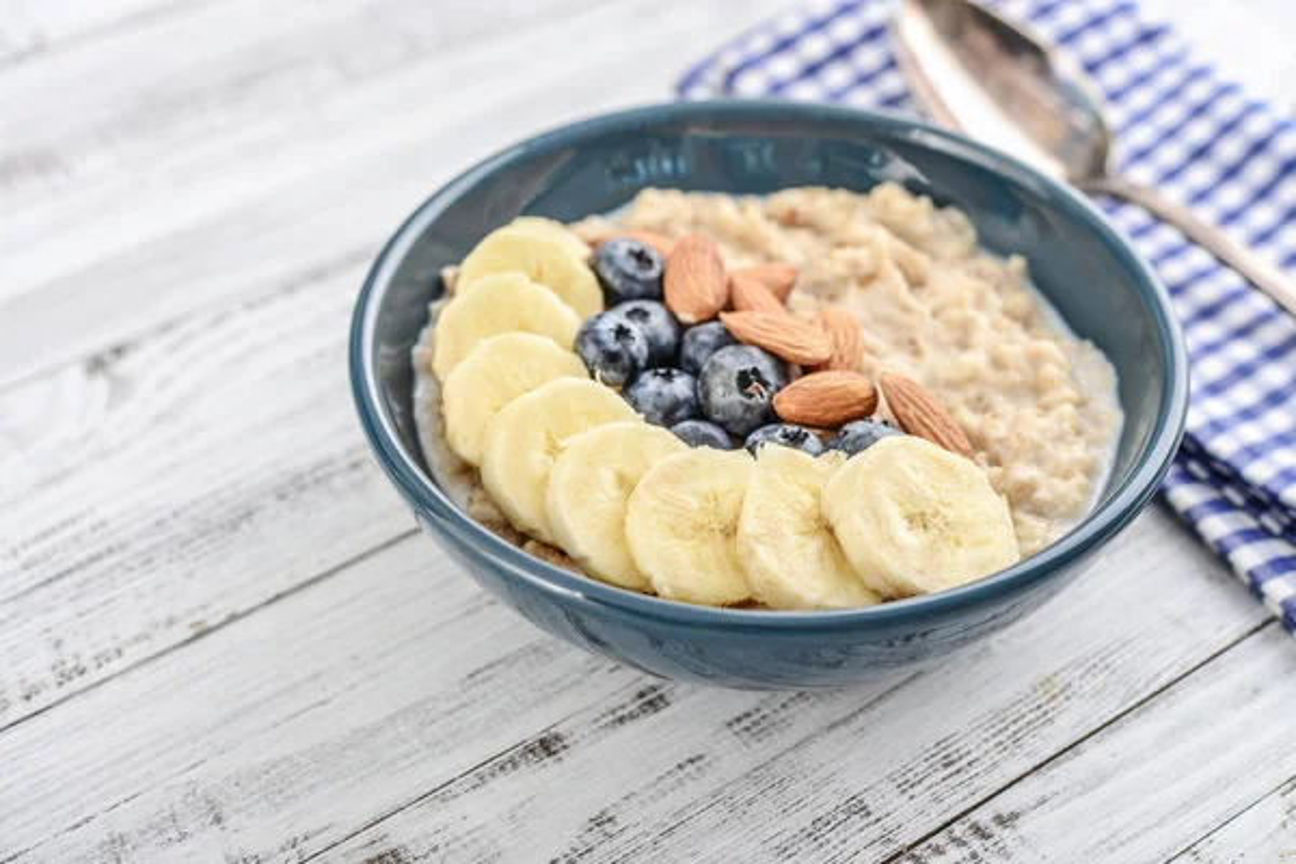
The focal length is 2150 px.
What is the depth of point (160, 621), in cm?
42.1
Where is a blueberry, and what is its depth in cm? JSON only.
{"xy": [739, 387], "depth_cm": 39.6}
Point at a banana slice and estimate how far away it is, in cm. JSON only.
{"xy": [919, 519], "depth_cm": 36.7}
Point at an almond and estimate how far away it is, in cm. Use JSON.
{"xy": [780, 335], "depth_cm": 40.7}
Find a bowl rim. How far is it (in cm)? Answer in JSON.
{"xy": [763, 618], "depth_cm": 35.1}
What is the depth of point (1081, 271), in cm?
43.4
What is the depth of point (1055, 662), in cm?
40.8
